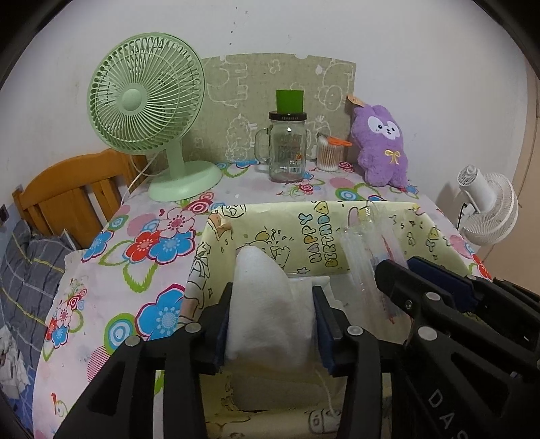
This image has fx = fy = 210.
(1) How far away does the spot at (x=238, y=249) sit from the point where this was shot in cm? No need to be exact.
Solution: The spot at (x=238, y=249) sits about 18 cm away.
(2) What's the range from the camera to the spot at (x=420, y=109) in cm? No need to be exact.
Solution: 41 cm, roughly.
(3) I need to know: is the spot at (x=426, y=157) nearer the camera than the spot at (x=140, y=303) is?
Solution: No.
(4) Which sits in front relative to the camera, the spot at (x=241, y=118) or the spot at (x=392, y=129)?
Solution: The spot at (x=392, y=129) is nearer.
